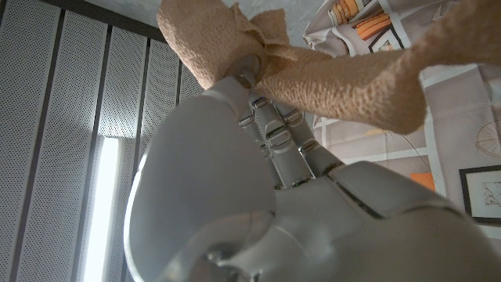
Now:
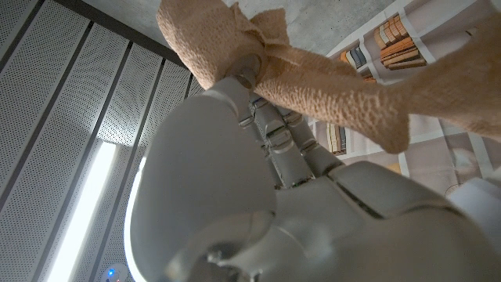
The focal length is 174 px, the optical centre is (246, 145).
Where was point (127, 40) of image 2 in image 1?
[105, 24]
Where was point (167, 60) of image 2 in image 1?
[153, 40]
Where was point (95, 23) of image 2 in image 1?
[67, 11]
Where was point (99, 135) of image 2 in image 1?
[99, 131]
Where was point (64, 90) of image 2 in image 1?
[54, 90]
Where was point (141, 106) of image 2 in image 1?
[135, 94]
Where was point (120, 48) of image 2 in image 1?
[100, 33]
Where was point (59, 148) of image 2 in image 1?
[65, 149]
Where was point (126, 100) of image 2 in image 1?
[119, 90]
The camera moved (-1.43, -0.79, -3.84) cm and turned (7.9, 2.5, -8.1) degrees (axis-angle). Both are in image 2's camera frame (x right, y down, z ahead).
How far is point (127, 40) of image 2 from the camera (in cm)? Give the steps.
In image 1: (105, 24)
Lens distortion: small, but non-square pixels can throw off triangulation
Depth by eye ≈ 106.2 cm
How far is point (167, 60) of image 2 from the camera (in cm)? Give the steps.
In image 1: (153, 40)
Lens distortion: small, but non-square pixels can throw off triangulation
Depth by eye ≈ 119.6 cm
